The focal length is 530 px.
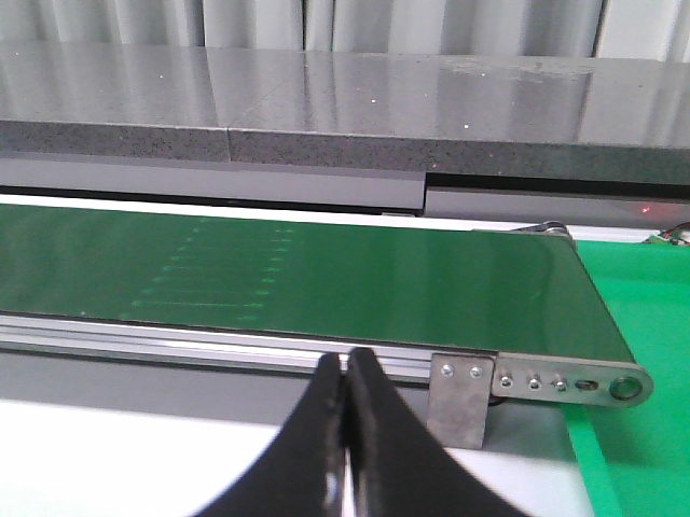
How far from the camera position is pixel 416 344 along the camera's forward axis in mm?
294

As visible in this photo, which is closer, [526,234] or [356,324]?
[356,324]

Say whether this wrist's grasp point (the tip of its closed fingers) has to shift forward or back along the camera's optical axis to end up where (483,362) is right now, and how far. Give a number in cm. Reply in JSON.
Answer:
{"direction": "forward", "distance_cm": 16.8}

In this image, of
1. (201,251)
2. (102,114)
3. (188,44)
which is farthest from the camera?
(188,44)

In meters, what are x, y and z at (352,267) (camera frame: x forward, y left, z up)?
(0.368, -0.002, -0.014)

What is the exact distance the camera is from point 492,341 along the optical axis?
11.59 inches

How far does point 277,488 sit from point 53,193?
0.708 meters

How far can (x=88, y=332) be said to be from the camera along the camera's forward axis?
320 millimetres

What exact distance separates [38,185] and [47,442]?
17.17 inches

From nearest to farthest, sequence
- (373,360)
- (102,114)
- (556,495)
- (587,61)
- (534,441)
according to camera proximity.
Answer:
(373,360) → (556,495) → (534,441) → (102,114) → (587,61)

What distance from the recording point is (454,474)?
70mm

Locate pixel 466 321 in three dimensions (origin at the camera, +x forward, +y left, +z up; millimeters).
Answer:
(311, -69, -44)

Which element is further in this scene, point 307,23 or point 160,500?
point 307,23

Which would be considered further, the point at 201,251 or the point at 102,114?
the point at 102,114

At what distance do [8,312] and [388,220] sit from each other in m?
0.389

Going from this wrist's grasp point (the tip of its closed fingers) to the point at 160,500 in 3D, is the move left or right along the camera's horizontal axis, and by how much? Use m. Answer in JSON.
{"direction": "left", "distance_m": 0.102}

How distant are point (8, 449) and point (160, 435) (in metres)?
0.088

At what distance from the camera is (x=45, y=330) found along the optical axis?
322mm

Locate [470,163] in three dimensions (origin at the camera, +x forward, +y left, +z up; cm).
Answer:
(57.0, -13.1, 9.1)

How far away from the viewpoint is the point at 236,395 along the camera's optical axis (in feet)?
1.174

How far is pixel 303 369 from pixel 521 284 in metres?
0.152

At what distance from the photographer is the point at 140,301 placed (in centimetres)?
33.3

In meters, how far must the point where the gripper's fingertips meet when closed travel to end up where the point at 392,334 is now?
0.187

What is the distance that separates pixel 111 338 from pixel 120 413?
0.057 meters

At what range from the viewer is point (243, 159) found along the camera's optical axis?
60.3cm

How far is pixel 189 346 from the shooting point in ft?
1.035

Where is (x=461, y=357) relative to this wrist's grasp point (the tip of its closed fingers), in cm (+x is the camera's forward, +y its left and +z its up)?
(16.9, -6.0, -2.8)
